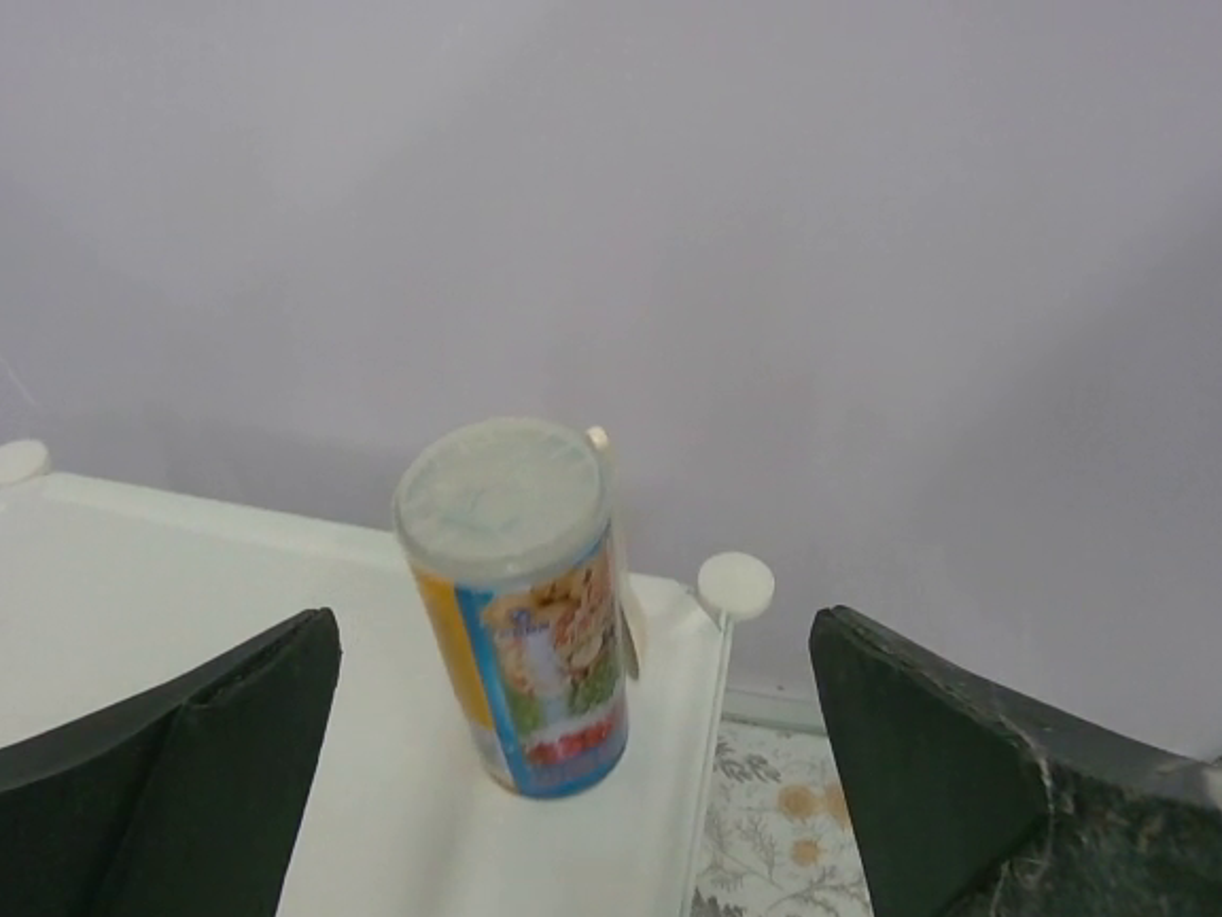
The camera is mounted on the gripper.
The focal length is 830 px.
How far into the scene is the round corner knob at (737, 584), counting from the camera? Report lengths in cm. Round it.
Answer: Its depth is about 39 cm.
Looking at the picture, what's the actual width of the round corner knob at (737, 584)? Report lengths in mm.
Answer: 35 mm
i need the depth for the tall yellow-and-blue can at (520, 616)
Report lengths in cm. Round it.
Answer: Close to 24 cm.
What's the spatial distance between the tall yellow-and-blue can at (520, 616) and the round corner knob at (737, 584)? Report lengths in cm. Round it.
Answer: Roughly 17 cm in a straight line.
